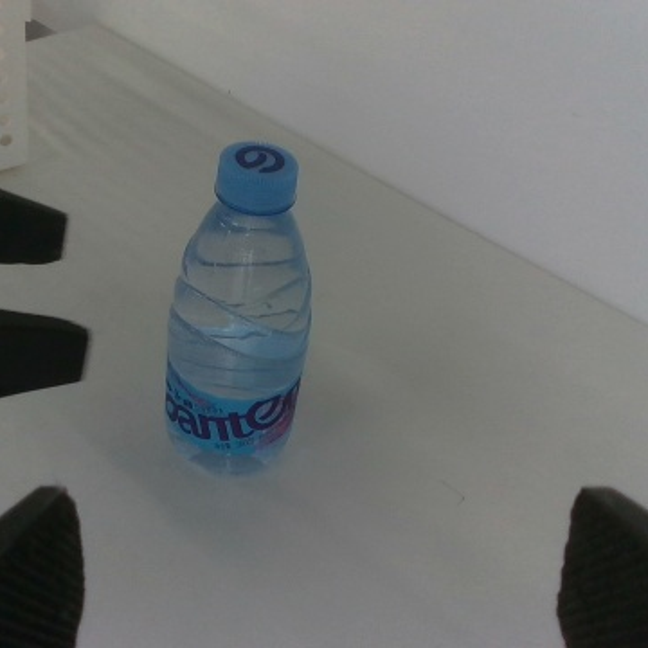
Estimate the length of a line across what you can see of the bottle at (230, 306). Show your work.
Real size ≈ 5.9 cm
Endpoints: (174, 303), (310, 312)
Size in pixels = √((310 − 174)² + (312 − 303)²) = 136 px
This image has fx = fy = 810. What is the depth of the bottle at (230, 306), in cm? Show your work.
Depth = focal length × real size / size in pixels = 810 × 5.9 / 136 = 35.1 cm
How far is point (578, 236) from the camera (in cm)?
54.5
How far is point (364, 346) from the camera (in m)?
0.487
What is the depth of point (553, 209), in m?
0.548
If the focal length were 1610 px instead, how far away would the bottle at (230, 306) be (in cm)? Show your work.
Depth = focal length × real size / size in pixels = 1610 × 5.9 / 136 = 69.8 cm
